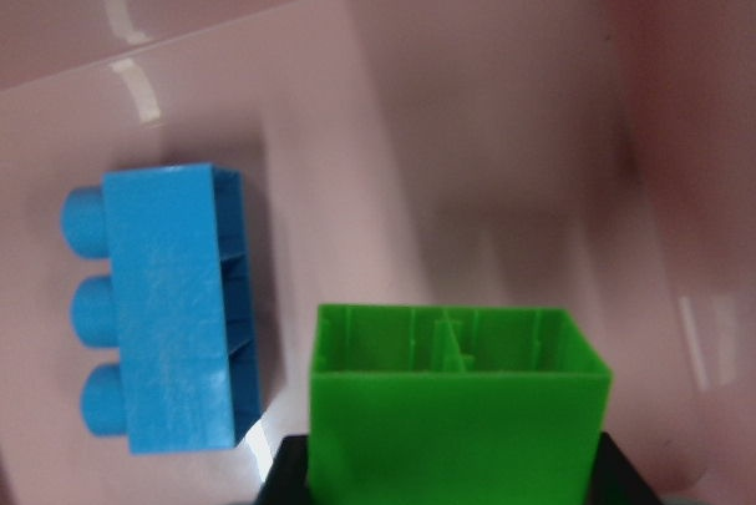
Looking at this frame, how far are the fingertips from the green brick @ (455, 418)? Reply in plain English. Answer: From the fingertips, the distance to the green brick @ (455, 418) comes to 40 millimetres.
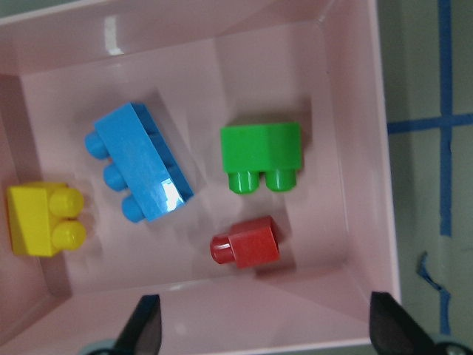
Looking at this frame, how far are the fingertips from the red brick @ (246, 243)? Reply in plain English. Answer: From the fingertips, the distance to the red brick @ (246, 243) comes to 133 millimetres.
